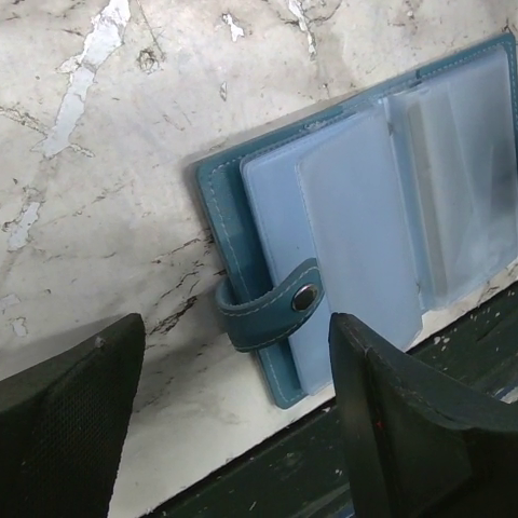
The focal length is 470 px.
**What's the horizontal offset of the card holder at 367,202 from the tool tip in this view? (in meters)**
It's 0.048 meters right.

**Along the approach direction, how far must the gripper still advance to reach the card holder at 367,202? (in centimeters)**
4.8 centimeters.

